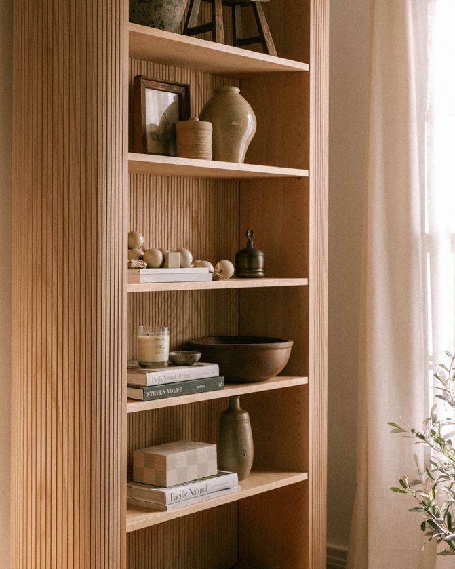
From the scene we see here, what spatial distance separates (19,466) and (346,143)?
5.58ft

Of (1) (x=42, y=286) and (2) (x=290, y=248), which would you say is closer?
(1) (x=42, y=286)

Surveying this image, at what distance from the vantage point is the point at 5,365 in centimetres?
205

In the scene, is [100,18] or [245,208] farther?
[245,208]

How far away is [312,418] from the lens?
8.17 feet

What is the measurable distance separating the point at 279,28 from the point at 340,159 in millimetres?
595

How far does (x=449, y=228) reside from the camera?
98.6 inches

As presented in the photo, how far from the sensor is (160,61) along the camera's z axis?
2329 millimetres

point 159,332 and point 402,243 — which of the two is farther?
point 402,243

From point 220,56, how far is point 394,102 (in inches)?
26.6

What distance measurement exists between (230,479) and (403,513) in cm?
69

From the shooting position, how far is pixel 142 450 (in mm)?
2208

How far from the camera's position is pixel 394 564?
2.58 meters

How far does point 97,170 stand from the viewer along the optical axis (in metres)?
1.86

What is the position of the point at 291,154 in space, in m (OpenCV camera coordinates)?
(0.21, -0.42, 2.52)

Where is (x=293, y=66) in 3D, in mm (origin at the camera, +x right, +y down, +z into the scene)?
(205, -681, 2402)

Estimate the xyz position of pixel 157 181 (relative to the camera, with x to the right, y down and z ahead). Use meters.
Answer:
(-0.22, -0.32, 2.40)

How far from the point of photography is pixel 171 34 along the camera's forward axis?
6.77 ft

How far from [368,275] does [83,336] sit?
1136 mm

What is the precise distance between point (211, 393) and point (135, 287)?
0.42m

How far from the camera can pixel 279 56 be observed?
8.46 ft
